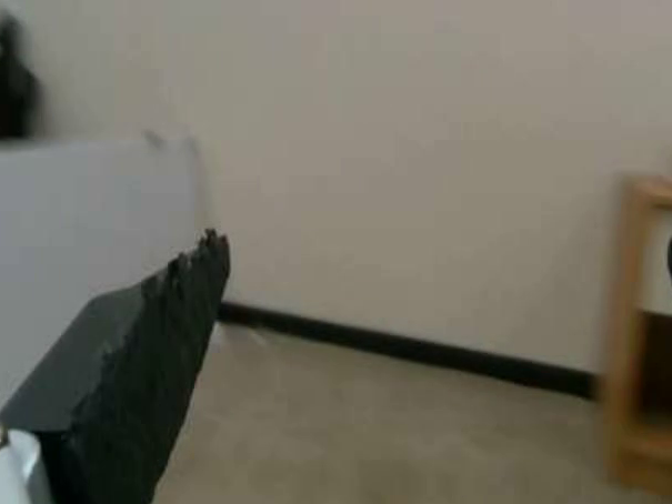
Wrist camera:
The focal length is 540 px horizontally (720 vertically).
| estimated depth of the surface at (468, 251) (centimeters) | 135.5 |
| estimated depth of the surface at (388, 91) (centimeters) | 135.6 |
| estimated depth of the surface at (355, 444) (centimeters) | 112.3 |
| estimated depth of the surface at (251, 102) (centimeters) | 149.7 |
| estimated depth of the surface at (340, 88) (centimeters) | 139.9 |
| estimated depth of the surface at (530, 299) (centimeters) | 131.8 |
